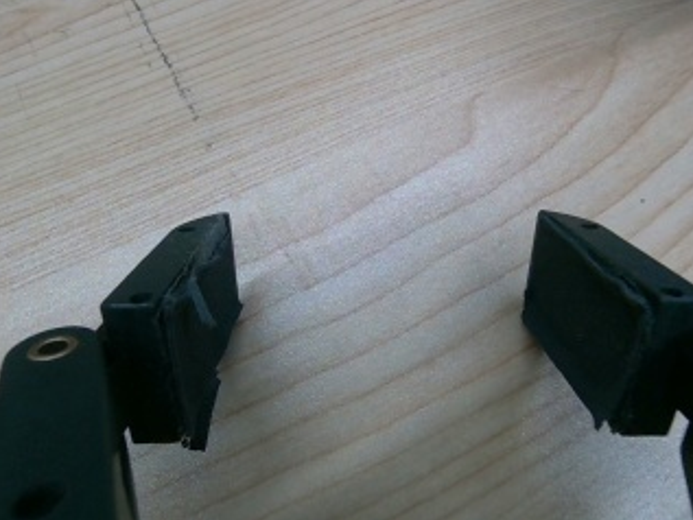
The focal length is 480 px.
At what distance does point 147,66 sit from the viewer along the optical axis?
0.456 ft

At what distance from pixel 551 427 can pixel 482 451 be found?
0.61 inches

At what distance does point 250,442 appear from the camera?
9.4 cm

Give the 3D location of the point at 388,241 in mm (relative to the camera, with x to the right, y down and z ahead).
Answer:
(10, -4, 114)

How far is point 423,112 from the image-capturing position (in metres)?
0.13

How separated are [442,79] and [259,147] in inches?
2.22

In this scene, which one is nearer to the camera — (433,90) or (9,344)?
(9,344)

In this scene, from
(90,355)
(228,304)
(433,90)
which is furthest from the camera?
(433,90)

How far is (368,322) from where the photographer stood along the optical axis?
4.14 inches

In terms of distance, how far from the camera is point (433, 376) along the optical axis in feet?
0.33

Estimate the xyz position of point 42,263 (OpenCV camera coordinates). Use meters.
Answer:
(-0.071, 0.001, 0.112)

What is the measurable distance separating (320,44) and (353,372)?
0.10 m

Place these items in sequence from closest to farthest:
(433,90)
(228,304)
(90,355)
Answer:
(90,355)
(228,304)
(433,90)

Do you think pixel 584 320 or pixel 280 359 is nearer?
pixel 584 320

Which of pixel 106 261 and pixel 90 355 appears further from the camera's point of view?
pixel 106 261

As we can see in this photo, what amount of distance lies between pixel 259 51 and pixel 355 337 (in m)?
0.09

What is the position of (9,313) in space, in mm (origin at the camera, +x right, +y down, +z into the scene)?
(-75, 12, 106)

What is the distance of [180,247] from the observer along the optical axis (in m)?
0.08

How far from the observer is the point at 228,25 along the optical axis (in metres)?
0.15

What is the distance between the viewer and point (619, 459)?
0.304 ft

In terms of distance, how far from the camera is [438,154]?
4.92 inches

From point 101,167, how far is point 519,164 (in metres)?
0.11
